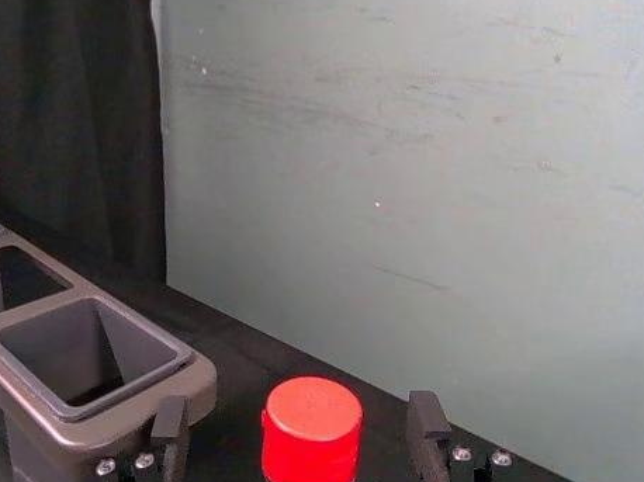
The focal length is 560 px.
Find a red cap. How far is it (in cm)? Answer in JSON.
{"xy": [311, 418], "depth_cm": 16.2}
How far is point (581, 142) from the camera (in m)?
0.576
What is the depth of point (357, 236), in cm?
77.8
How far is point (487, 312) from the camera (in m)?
0.687
